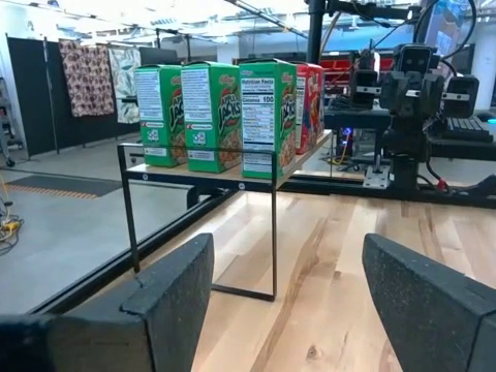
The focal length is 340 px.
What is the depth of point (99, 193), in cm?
341.2
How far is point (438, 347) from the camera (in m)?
0.069
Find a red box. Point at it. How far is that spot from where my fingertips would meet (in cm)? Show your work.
Where the fingertips would meet: pixel (290, 247), depth ≈ 11.0 cm
Red box: pixel (310, 124), depth ≈ 48.9 cm
Forward = object depth − fingertip depth = 48.9 − 11.0 = 37.9 cm
Right of the fingertips ≈ 6.5 cm
Down from the fingertips ≈ -11.3 cm
Distance = √(forward² + right² + down²) = √(37.9² + 6.5² + (-11.3)²) = 40.1 cm
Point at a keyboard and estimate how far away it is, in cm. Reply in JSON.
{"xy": [466, 129], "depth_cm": 100.2}
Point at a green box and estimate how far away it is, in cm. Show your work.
Pixel: (211, 92)
Opposite edges: (209, 62), (216, 171)
Size in the image = √((216 − 209)² + (171 − 62)²) = 109 px
Actual size ≈ 11.9 cm
Distance = focal length × actual size / size in the image = 340 × 11.9 / 109 = 37.1 cm
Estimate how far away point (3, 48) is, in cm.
439.6
